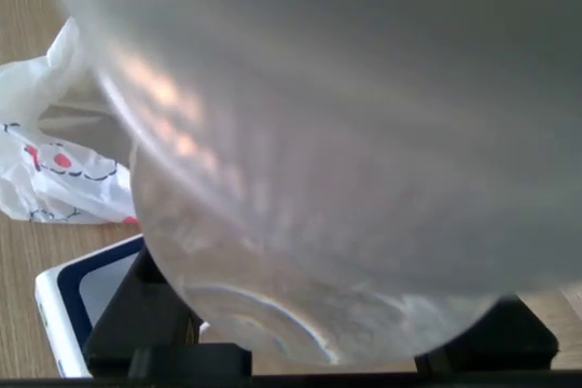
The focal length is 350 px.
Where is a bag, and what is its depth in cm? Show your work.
Location: (38, 116)
Edge pixels: (13, 62), (86, 222)
Size in pixels = sqrt((86 - 13)^2 + (222 - 62)^2) = 176 px
Physical size ≈ 15.6 cm
Distance from the camera = focal length * physical size / size in pixels = 350 * 15.6 / 176 = 31.0 cm
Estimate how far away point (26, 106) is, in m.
0.310
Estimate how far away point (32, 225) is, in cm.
31.9
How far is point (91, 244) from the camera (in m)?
0.333
